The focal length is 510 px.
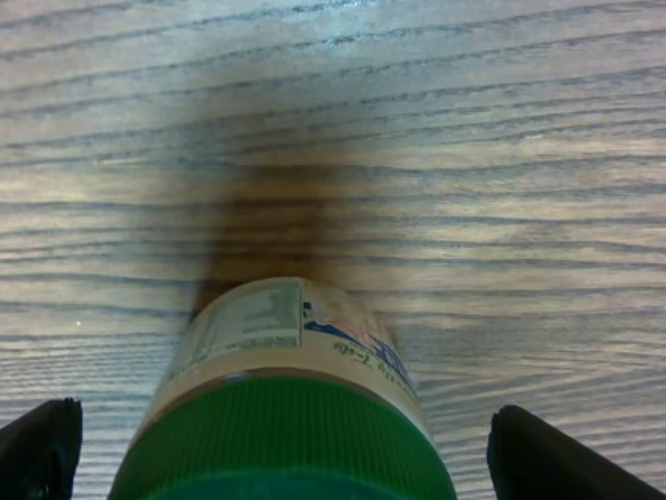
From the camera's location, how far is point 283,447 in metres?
0.07

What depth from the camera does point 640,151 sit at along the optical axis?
14.8 centimetres

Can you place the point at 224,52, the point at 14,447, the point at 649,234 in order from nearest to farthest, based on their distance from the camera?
the point at 14,447 < the point at 224,52 < the point at 649,234

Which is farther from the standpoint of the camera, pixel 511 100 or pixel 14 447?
pixel 511 100

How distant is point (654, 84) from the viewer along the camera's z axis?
143mm

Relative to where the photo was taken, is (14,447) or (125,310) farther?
(125,310)

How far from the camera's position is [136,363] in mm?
152

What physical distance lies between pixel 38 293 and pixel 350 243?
0.10 metres

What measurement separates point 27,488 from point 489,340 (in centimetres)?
12.8

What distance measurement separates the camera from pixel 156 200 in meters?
0.14

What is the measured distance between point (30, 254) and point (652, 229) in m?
0.18

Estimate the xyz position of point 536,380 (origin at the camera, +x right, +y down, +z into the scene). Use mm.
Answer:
(63, 41, 164)

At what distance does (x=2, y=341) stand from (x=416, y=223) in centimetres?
13.1

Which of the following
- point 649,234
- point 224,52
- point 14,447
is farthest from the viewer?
point 649,234

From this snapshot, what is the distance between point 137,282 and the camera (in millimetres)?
146

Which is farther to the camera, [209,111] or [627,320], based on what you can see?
[627,320]

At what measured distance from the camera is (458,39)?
0.14 m

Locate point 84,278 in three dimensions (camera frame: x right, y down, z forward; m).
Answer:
(-0.074, 0.008, 0.144)

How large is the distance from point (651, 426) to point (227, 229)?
148 millimetres

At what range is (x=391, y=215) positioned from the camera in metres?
0.15

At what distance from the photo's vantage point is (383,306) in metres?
0.15

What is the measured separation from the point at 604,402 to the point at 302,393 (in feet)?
0.41

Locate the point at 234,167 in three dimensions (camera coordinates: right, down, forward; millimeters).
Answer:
(-28, -23, 140)
